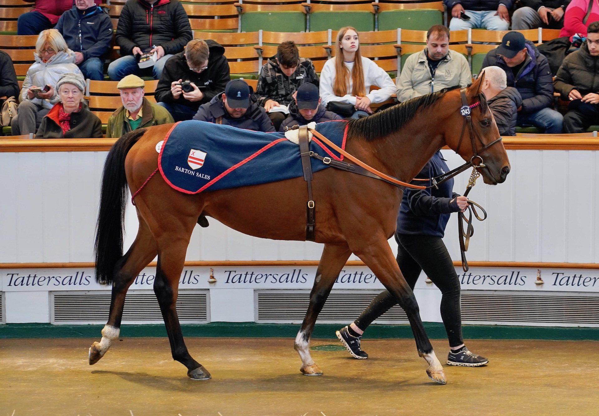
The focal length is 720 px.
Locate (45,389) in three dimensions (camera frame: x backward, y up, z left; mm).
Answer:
(-4730, -1188, 1660)

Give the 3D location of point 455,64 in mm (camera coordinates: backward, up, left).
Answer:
(-7773, 1536, -1682)

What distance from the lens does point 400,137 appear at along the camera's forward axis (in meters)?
4.96

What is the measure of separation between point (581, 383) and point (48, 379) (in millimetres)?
3612

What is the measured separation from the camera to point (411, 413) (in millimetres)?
4156

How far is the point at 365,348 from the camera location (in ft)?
19.7

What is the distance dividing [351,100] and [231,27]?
3.71m

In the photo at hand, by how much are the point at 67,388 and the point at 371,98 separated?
4386 millimetres

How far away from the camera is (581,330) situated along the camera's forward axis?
6.07 metres

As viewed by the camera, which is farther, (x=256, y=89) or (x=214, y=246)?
(x=256, y=89)

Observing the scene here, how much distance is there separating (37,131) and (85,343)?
2214 mm

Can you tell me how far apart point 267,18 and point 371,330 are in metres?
5.61

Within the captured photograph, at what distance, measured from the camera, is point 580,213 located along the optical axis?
5918 mm

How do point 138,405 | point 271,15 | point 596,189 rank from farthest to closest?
point 271,15
point 596,189
point 138,405

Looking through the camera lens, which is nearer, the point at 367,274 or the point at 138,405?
the point at 138,405

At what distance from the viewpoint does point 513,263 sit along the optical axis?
6.04 m

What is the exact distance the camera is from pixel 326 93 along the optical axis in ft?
25.5

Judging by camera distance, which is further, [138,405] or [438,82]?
[438,82]

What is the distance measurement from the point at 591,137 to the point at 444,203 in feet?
5.72

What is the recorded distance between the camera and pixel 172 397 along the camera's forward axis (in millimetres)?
4570

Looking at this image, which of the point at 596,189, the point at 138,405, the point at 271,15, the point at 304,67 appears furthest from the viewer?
the point at 271,15

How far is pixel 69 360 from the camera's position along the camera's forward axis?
5559 millimetres

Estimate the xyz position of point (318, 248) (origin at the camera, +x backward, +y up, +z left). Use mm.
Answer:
(-6199, -345, -167)
